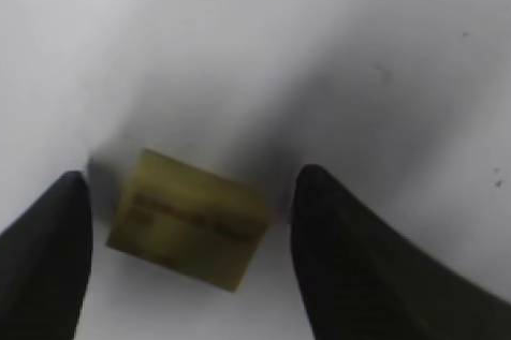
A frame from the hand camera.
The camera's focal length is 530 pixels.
Q: Report the depth value at the eraser at (188, 219). Answer in cm. Roughly is fine. Don't use digits.
A: eleven centimetres
